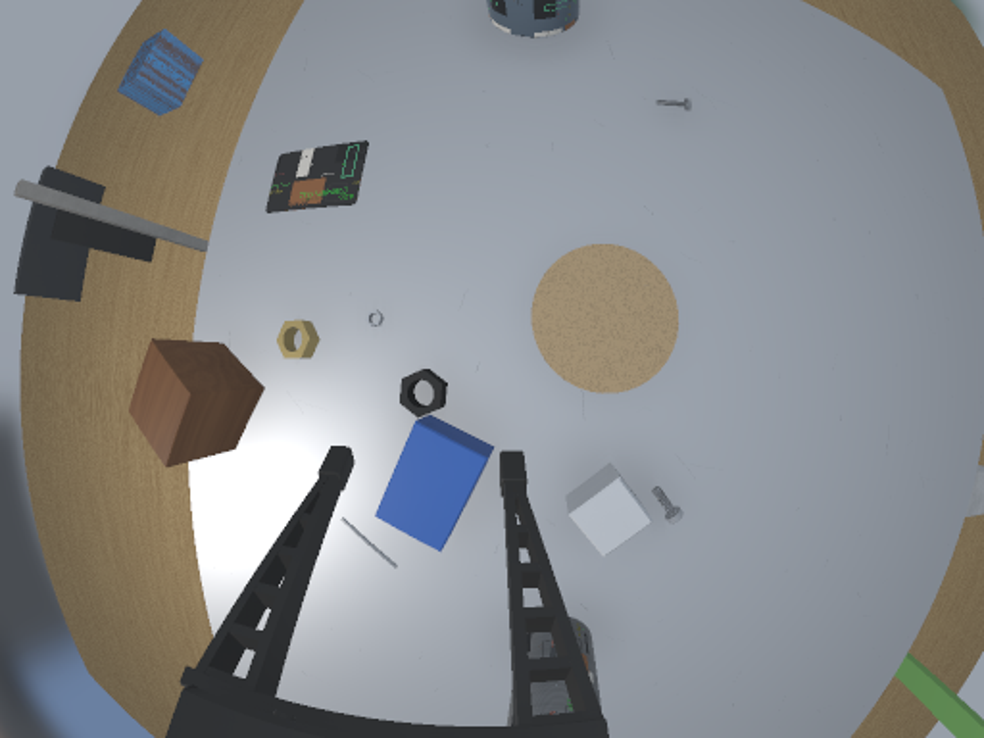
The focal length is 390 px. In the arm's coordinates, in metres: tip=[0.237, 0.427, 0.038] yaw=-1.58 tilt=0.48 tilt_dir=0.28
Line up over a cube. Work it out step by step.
Cube: at (606, 510)
Where the gripper would land: (465, 426)
Error right in the image ≈ 0.083 m
Error up in the image ≈ -0.039 m
Image right, in the arm's axes = (cos(yaw), sin(yaw)) = (cos(-1.58), sin(-1.58)) = (-0.009, -1.000)
Image up, in the arm's axes = (-sin(yaw), cos(yaw)) = (1.000, -0.009)
Move = error right * image right + error up * image up = 0.083 * (-0.009, -1.000) + (-0.039) * (1.000, -0.009) = (-0.040, -0.083) m
Target = tip + move = (0.237, 0.427) + (-0.040, -0.083) = (0.197, 0.344) m
Length of the move = sqrt((-0.040)^2 + (-0.083)^2) = 0.092 m
Lined up already (within 0.02 m)? 0.092 >= 0.02, so no
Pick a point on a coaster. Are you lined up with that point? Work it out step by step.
Coaster: at (604, 318)
Where the gripper would land: (465, 426)
Error right in the image ≈ 0.084 m
Error up in the image ≈ 0.067 m
Image right, in the arm's axes = (cos(yaw), sin(yaw)) = (cos(-1.58), sin(-1.58)) = (-0.009, -1.000)
Image up, in the arm's axes = (-sin(yaw), cos(yaw)) = (1.000, -0.009)
Move = error right * image right + error up * image up = 0.084 * (-0.009, -1.000) + 0.067 * (1.000, -0.009) = (0.066, -0.085) m
Target = tip + move = (0.237, 0.427) + (0.066, -0.085) = (0.303, 0.342) m
Length of the move = sqrt(0.066^2 + (-0.085)^2) = 0.108 m
Lined up (within 0.02 m)? 0.108 >= 0.02, so no
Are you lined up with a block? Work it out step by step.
Block: at (433, 481)
Where the gripper would land: (465, 426)
Error right in the image ≈ -0.013 m
Error up in the image ≈ -0.027 m
Image right, in the arm's axes = (cos(yaw), sin(yaw)) = (cos(-1.58), sin(-1.58)) = (-0.009, -1.000)
Image up, in the arm's axes = (-sin(yaw), cos(yaw)) = (1.000, -0.009)
Move = error right * image right + error up * image up = -0.013 * (-0.009, -1.000) + (-0.027) * (1.000, -0.009) = (-0.027, 0.013) m
Target = tip + move = (0.237, 0.427) + (-0.027, 0.013) = (0.210, 0.440) m
Length of the move = sqrt((-0.027)^2 + 0.013^2) = 0.030 m
Lined up (within 0.02 m)? 0.030 >= 0.02, so no
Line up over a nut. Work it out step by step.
Nut: at (412, 398)
Where the gripper would land: (465, 426)
Error right in the image ≈ -0.032 m
Error up in the image ≈ 0.018 m
Image right, in the arm's axes = (cos(yaw), sin(yaw)) = (cos(-1.58), sin(-1.58)) = (-0.009, -1.000)
Image up, in the arm's axes = (-sin(yaw), cos(yaw)) = (1.000, -0.009)
Move = error right * image right + error up * image up = -0.032 * (-0.009, -1.000) + 0.018 * (1.000, -0.009) = (0.018, 0.032) m
Target = tip + move = (0.237, 0.427) + (0.018, 0.032) = (0.255, 0.459) m
Length of the move = sqrt(0.018^2 + 0.032^2) = 0.037 m
Lined up already (within 0.02 m)? 0.037 >= 0.02, so no
